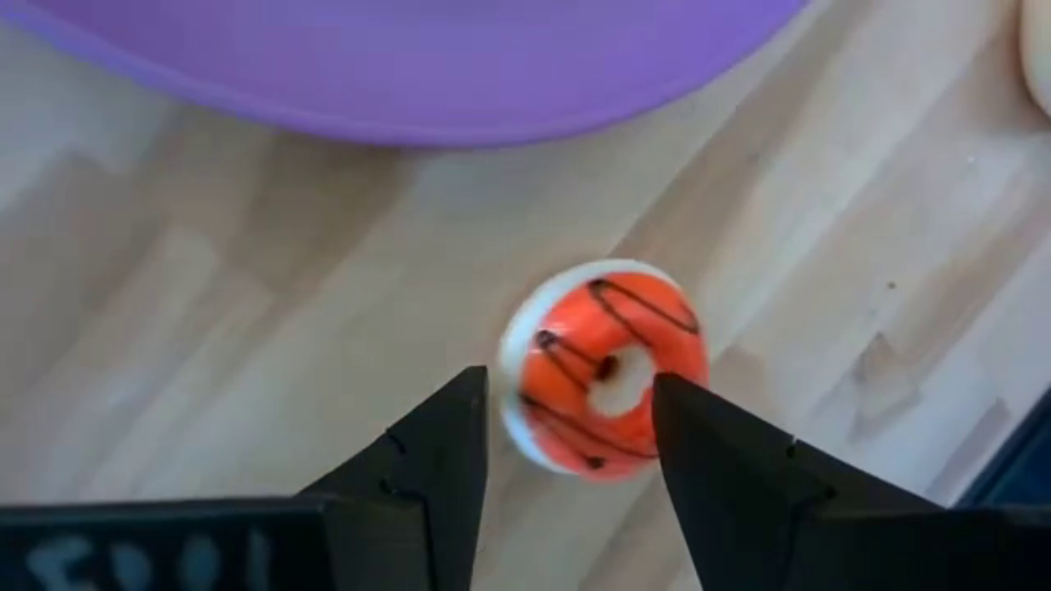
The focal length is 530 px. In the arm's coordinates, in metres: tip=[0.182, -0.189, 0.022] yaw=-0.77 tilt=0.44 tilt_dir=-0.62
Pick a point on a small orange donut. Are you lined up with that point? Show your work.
Small orange donut: at (600, 365)
Spot straight below the gripper: (561, 379)
Gap right in the image ~ 0.010 m
Gap up in the image ~ 0.001 m
Image right, in the arm's axes = (cos(yaw), sin(yaw)) = (cos(-0.77), sin(-0.77)) = (0.718, -0.696)
Image up, in the arm's axes = (-sin(yaw), cos(yaw)) = (0.696, 0.718)
Move = gap right * image right + gap up * image up = 0.010 * (0.718, -0.696) + 0.001 * (0.696, 0.718) = (0.008, -0.006) m
Target = tip + move = (0.182, -0.189) + (0.008, -0.006) = (0.190, -0.195) m
Distance to move = sqrt(0.008**2 + (-0.006)**2) = 0.010 m
Lined up (within 0.02 m)? 0.010 < 0.02, so yes
